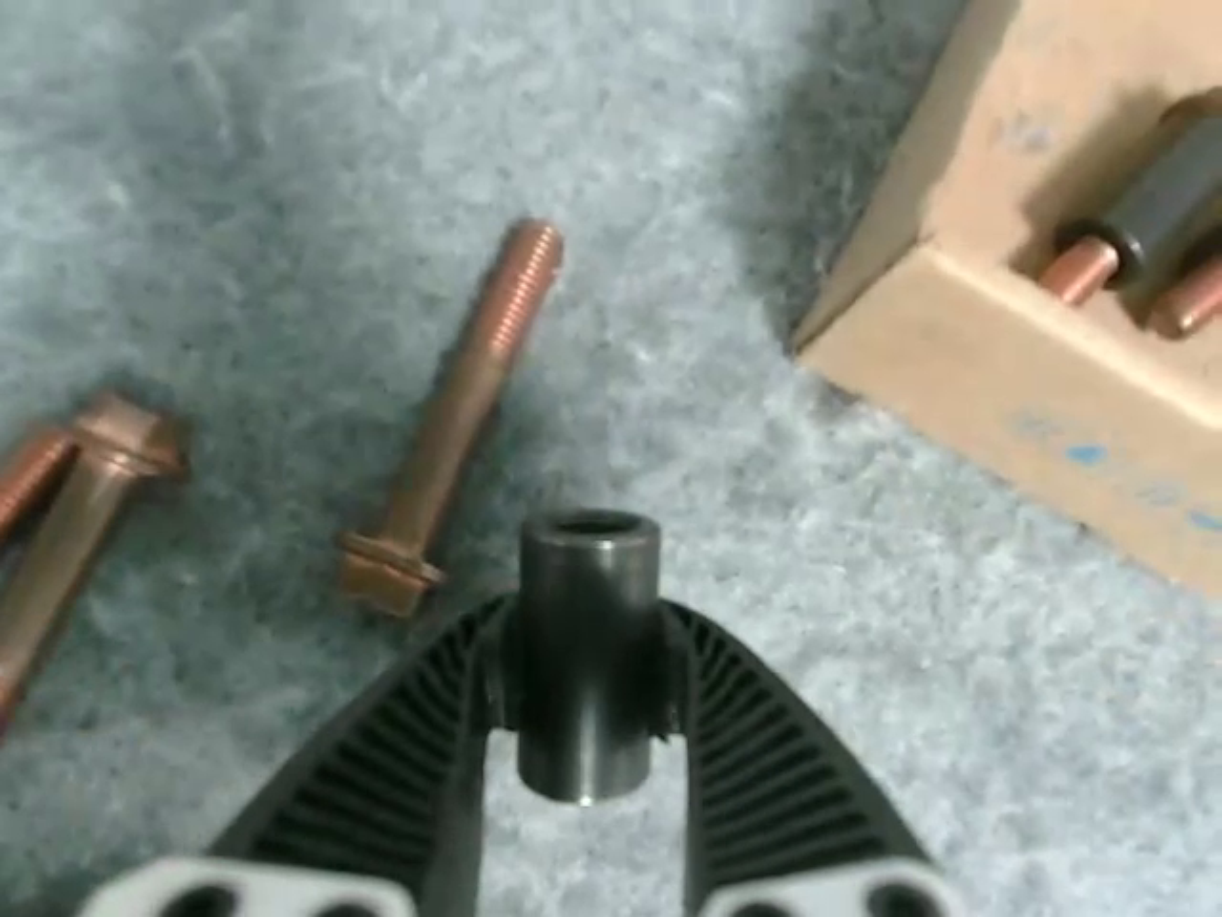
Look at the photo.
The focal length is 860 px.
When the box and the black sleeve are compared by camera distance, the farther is the box.
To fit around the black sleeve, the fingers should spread 21 millimetres.
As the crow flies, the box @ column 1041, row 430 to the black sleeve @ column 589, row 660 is 83 millimetres.
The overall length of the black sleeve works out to 38 millimetres.
